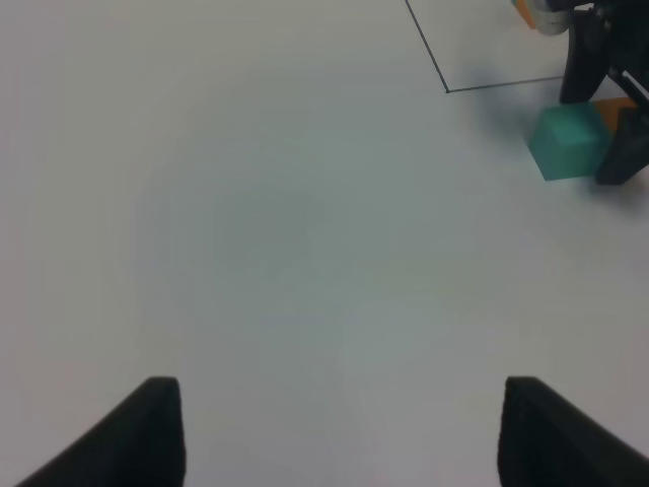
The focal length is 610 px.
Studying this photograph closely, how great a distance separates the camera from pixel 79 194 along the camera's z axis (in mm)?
458

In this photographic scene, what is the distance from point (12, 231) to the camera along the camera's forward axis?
43.5 centimetres

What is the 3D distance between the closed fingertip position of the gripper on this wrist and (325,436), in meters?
0.24

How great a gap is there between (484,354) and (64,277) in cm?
27.7

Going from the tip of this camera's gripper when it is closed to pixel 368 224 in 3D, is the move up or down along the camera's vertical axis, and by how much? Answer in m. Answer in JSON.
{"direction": "up", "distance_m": 0.047}

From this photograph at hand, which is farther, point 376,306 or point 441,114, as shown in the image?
point 441,114

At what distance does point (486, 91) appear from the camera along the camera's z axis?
0.54 metres

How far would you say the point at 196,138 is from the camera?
498 mm

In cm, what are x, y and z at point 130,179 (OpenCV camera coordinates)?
(-15.2, -5.2, 46.9)

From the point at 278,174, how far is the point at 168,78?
151 mm

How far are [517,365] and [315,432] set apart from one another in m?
0.13

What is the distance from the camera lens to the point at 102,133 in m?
0.50

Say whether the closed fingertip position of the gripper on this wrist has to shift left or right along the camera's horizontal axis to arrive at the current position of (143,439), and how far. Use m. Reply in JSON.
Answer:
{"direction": "left", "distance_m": 0.033}

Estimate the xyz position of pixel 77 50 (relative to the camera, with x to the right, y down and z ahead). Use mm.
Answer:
(-229, -179, 563)

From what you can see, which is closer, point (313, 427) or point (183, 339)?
point (313, 427)

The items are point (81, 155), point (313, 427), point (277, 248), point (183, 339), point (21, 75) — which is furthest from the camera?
point (21, 75)

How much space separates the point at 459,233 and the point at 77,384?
26.9cm

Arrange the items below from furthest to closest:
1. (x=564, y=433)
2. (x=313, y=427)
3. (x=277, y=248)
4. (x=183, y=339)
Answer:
(x=277, y=248) → (x=183, y=339) → (x=313, y=427) → (x=564, y=433)

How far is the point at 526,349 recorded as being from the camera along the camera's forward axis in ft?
1.26

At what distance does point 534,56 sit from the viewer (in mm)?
571

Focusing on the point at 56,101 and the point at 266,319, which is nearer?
the point at 266,319

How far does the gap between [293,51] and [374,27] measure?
8.6cm

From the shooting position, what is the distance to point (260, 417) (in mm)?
354

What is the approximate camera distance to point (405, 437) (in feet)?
1.15

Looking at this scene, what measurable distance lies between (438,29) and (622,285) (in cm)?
30.6

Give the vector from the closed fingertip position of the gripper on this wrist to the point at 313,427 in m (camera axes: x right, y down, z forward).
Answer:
(-0.013, 0.072, 0.227)

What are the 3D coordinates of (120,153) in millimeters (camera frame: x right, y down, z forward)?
(-165, -73, 485)
